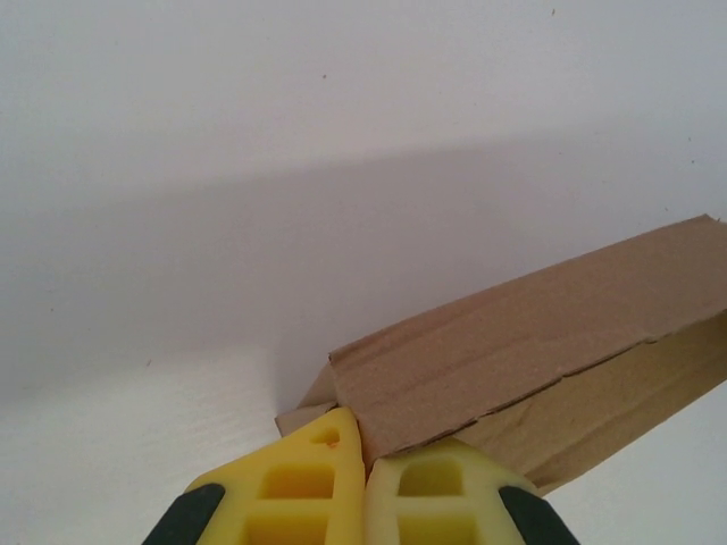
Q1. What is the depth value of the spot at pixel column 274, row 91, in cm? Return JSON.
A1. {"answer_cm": 21.2}

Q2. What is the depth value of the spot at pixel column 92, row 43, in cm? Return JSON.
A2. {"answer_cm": 19.0}

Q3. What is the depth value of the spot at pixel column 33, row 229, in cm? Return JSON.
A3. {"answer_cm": 17.1}

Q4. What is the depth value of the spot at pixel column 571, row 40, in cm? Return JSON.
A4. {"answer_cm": 28.2}

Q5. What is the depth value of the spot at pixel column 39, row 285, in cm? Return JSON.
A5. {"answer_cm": 16.8}

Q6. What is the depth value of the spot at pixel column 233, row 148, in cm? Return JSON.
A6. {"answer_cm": 20.1}

